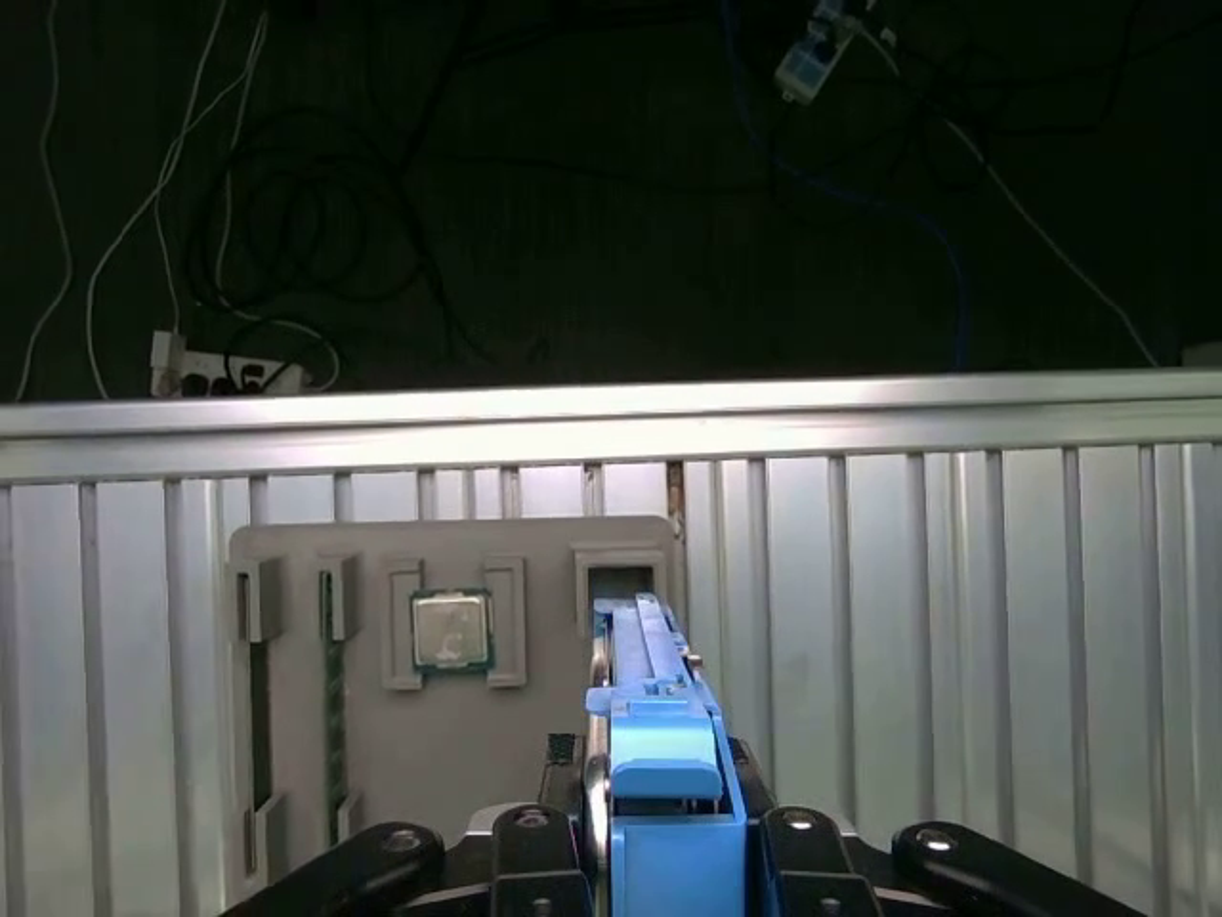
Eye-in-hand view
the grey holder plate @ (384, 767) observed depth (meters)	0.35
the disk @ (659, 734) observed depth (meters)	0.13
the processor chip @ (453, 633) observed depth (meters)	0.34
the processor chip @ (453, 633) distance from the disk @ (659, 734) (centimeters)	23
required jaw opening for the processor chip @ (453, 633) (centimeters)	4
